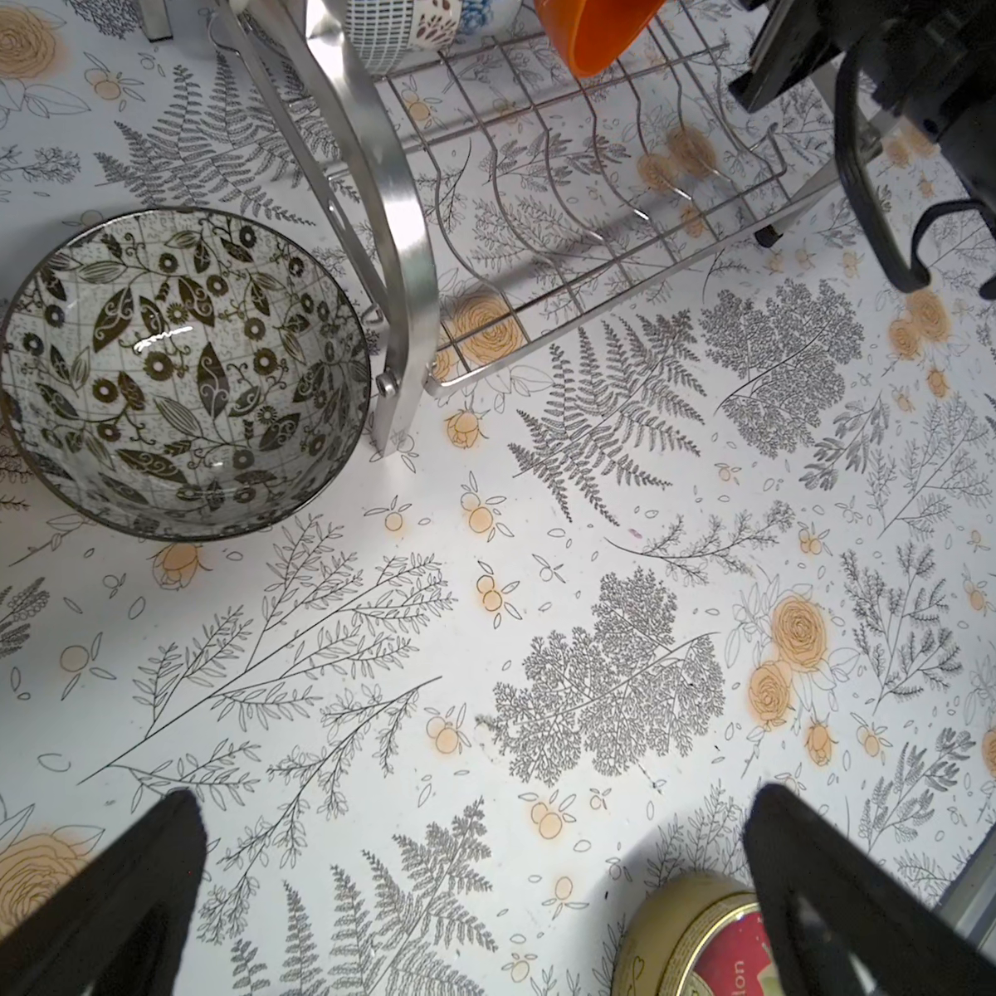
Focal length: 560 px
The end effector points straight at the dark floral bowl near column 183, row 373 after shifting 122 millimetres to the left and 24 millimetres up.
With respect to the gripper tips, the lateral displacement of the red flower tin near column 700, row 939 is 92 millimetres to the right.
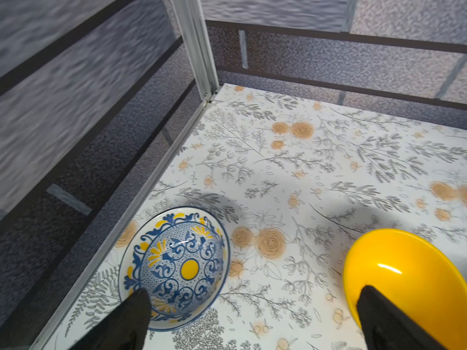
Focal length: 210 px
With respect to the gripper tips, the lateral displacement of the blue-patterned bowl near column 175, row 270 is 99 millimetres to the left.
